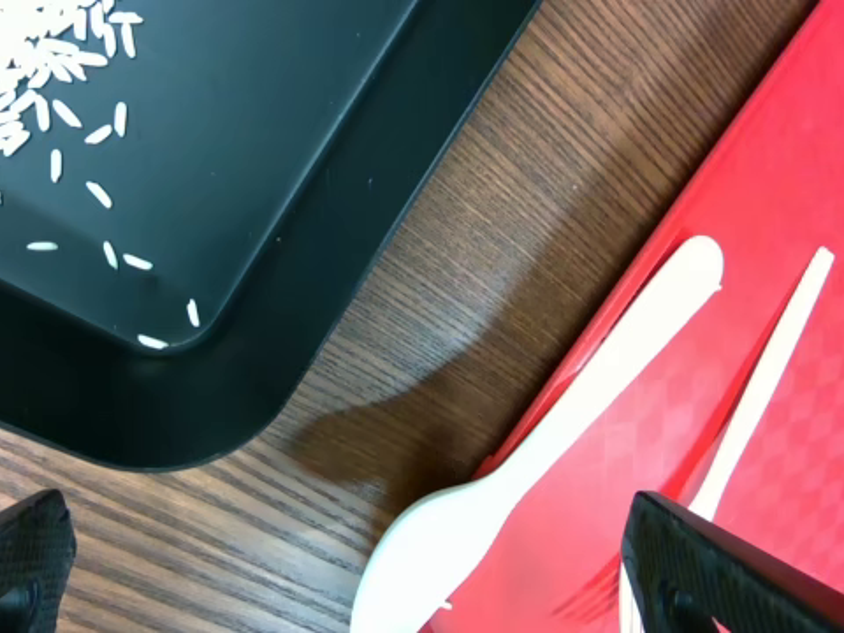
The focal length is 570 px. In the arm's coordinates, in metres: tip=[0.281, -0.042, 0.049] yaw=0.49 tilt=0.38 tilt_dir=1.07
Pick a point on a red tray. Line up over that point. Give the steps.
Red tray: pixel (802, 183)
Spot straight below the gripper: (276, 388)
Gap right in the picture ≈ 0.179 m
Gap up in the picture ≈ 0.054 m
Picture right, in the arm's axes = (cos(yaw), sin(yaw)) = (cos(0.49), sin(0.49)) = (0.882, 0.471)
Picture up, in the arm's axes = (-sin(yaw), cos(yaw)) = (-0.471, 0.882)
Move = gap right * picture right + gap up * picture up = 0.179 * (0.882, 0.471) + 0.054 * (-0.471, 0.882) = (0.132, 0.132) m
Target = tip + move = (0.281, -0.042) + (0.132, 0.132) = (0.413, 0.090) m
Distance to move = sqrt(0.132^2 + 0.132^2) = 0.187 m
Lined up already (within 0.02 m)? 0.187 >= 0.02, so no
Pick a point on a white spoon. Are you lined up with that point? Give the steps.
White spoon: pixel (431, 547)
Spot straight below the gripper: (276, 388)
Gap right in the picture ≈ 0.034 m
Gap up in the picture ≈ -0.038 m
Picture right, in the arm's axes = (cos(yaw), sin(yaw)) = (cos(0.49), sin(0.49)) = (0.882, 0.471)
Picture up, in the arm's axes = (-sin(yaw), cos(yaw)) = (-0.471, 0.882)
Move = gap right * picture right + gap up * picture up = 0.034 * (0.882, 0.471) + (-0.038) * (-0.471, 0.882) = (0.048, -0.018) m
Target = tip + move = (0.281, -0.042) + (0.048, -0.018) = (0.329, -0.060) m
Distance to move = sqrt(0.048^2 + (-0.018)^2) = 0.051 m
Lined up (within 0.02 m)? 0.051 >= 0.02, so no
